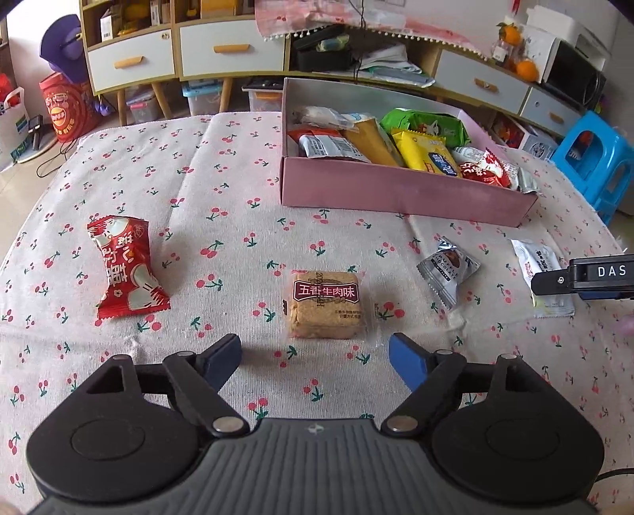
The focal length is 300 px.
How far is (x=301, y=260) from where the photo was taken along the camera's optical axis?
195mm

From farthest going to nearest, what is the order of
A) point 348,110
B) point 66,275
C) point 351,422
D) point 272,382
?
point 348,110 → point 66,275 → point 272,382 → point 351,422

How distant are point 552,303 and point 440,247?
0.405 ft

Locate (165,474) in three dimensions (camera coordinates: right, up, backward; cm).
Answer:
(-2.8, -3.8, -4.0)

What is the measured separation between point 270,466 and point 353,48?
1217 mm

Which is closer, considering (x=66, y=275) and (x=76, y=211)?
(x=66, y=275)

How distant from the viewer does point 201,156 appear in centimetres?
26.0

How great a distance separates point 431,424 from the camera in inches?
2.41

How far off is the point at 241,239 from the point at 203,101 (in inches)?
39.71

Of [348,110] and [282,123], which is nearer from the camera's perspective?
[282,123]

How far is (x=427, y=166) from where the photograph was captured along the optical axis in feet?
0.735

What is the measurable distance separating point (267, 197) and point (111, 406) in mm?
199

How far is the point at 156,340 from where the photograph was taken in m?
0.151

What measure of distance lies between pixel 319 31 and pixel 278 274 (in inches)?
36.39

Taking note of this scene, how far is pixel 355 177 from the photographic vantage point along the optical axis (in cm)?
20.4

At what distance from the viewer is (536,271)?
0.657ft

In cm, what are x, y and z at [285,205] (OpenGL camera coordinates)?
(-2.2, 4.9, -22.2)

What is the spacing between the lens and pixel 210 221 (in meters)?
0.209

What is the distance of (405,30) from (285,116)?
2.947 feet

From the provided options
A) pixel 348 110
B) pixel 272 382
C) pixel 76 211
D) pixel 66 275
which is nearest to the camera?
pixel 272 382

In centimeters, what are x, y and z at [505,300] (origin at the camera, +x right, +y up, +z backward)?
(15.0, -2.4, -19.6)

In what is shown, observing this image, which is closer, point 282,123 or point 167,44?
point 282,123

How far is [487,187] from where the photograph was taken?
8.34 inches
